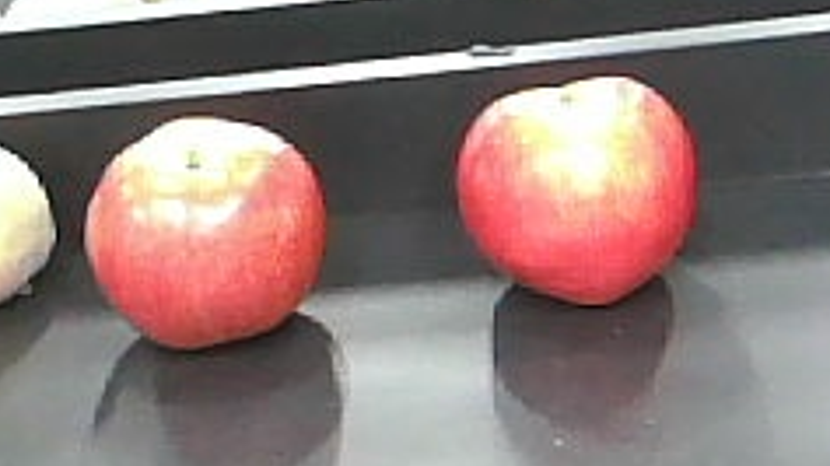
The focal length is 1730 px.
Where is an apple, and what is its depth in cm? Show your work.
Location: (208, 218)
Edges: (85, 233), (323, 233)
Apparent size = 323 - 85 = 238 px
True size ≈ 9.7 cm
Depth = focal length · true size / apparent size = 1730 · 9.7 / 238 = 70.5 cm
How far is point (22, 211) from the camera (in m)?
0.781
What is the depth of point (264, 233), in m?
0.695
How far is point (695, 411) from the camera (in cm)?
64.5
